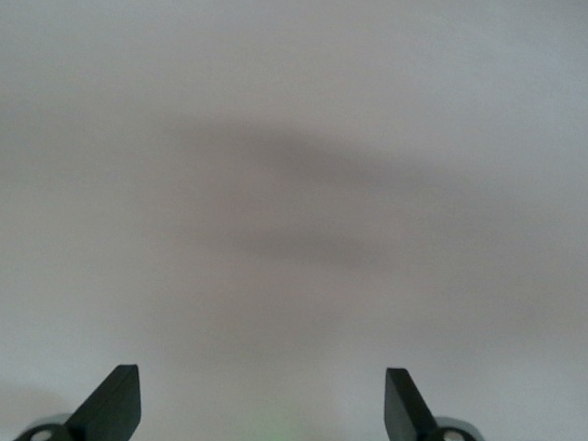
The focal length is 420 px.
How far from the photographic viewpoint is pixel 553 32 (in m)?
0.445

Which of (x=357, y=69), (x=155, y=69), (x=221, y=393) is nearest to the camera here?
(x=155, y=69)

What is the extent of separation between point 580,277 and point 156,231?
581 millimetres

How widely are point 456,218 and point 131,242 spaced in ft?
1.263

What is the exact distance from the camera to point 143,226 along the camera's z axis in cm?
45.2

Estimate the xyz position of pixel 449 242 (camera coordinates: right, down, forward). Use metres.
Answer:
(0.196, 0.028, 0.529)

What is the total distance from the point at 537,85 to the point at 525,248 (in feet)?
0.691

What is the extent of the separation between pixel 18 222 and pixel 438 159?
458 mm

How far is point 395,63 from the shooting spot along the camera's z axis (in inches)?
16.92

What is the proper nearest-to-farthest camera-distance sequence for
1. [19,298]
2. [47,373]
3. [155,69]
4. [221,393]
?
[155,69] < [19,298] < [47,373] < [221,393]

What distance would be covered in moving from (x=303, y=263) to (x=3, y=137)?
0.333 meters

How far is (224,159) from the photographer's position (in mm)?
439

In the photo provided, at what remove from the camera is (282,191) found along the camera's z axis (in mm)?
464

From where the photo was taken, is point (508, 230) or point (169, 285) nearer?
point (169, 285)

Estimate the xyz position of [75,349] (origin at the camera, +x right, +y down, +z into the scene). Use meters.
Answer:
(-0.262, 0.155, 0.496)

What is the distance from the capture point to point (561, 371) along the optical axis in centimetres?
66.6

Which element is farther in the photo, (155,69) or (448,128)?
(448,128)

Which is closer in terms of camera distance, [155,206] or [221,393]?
[155,206]

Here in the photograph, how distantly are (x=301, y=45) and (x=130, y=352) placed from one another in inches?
16.01

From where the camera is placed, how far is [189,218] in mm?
457

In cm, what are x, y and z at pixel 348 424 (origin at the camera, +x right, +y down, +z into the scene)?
(8.3, 31.0, 62.9)

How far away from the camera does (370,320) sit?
0.556 m

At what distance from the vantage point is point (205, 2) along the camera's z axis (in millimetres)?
379
